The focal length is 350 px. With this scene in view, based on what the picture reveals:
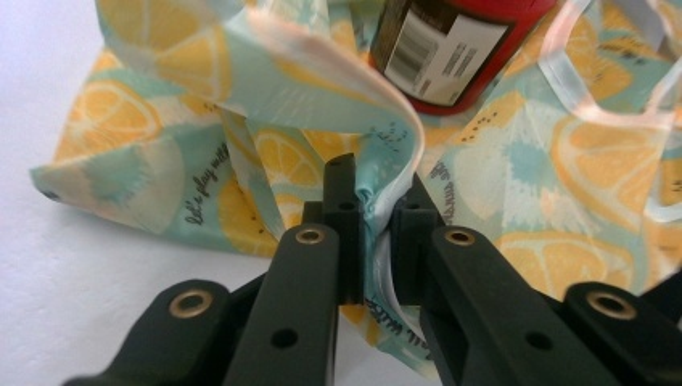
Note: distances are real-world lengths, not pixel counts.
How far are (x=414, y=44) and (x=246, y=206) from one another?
95mm

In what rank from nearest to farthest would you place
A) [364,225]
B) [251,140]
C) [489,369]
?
[489,369] → [364,225] → [251,140]

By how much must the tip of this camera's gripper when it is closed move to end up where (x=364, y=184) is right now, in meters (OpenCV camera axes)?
(0.002, 0.002, -0.013)

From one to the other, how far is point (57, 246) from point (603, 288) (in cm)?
15.6

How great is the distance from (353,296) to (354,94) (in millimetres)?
52

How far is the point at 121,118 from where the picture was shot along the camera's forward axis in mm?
132

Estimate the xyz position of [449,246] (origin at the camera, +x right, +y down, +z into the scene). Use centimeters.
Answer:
(2.2, 1.1, 7.2)

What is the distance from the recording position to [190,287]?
64mm

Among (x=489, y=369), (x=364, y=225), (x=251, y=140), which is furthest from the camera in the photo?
(x=251, y=140)

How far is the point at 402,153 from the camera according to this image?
0.098 m

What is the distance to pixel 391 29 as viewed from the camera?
0.150 meters

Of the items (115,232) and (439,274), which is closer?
(439,274)

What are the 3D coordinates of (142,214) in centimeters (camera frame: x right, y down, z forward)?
(-6.9, 0.7, 12.1)

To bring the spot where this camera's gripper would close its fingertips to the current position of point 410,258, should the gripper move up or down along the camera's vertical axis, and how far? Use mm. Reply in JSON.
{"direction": "down", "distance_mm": 20}

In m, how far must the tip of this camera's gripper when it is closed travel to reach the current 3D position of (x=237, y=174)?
0.045

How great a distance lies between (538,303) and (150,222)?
0.119m

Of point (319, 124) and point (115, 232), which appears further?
point (115, 232)

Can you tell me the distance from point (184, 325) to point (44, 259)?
0.322ft

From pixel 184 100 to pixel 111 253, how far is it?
0.063 m

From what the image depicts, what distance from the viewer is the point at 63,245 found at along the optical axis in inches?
4.74

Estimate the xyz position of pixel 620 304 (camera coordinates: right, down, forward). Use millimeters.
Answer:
(48, 19, 59)

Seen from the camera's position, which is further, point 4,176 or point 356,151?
point 4,176

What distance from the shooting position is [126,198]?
0.119 metres

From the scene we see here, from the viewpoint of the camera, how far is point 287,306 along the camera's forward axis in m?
0.057

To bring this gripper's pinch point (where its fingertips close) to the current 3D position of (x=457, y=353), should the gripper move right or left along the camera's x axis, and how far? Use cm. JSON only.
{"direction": "right", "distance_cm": 1.8}

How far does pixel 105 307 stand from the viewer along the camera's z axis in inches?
4.52

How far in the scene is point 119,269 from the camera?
120 mm
